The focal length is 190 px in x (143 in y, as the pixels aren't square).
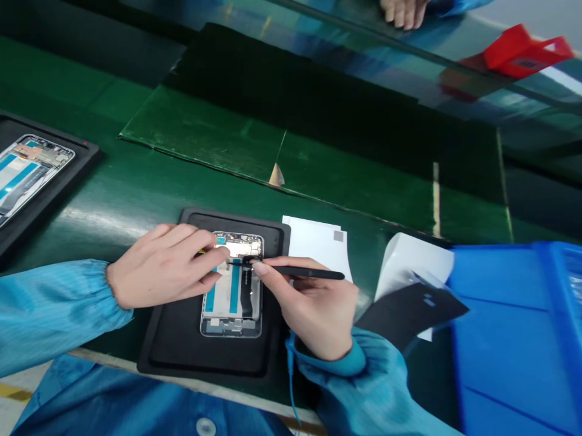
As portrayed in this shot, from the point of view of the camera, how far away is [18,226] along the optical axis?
0.102m

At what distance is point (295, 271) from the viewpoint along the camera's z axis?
23.8cm

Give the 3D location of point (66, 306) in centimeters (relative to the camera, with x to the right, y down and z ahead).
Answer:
(-16.0, 9.6, 9.2)

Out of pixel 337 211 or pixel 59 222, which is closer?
pixel 59 222

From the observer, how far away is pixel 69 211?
0.494ft

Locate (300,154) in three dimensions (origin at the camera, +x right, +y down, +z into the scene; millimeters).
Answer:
(14, -140, 373)

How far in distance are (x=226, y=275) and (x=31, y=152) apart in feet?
1.090

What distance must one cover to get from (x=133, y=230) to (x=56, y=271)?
0.103 metres

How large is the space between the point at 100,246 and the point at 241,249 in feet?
0.607

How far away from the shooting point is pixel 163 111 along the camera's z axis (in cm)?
24.7

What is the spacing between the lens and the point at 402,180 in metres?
0.481

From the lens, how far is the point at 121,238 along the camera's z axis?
18.4cm

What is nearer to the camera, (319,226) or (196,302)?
(196,302)

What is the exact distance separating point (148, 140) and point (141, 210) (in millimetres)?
140

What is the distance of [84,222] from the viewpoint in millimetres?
160

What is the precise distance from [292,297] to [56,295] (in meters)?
0.219

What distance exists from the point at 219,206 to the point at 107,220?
0.535ft

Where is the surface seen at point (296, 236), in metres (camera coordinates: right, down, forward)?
(0.007, 0.036, 0.339)

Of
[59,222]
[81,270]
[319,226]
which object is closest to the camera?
[81,270]

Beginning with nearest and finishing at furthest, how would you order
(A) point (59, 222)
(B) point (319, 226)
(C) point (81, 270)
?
(C) point (81, 270) < (A) point (59, 222) < (B) point (319, 226)

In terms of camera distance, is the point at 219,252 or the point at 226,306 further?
the point at 226,306

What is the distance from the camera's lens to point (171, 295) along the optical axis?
0.504ft

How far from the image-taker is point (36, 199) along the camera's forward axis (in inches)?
4.67
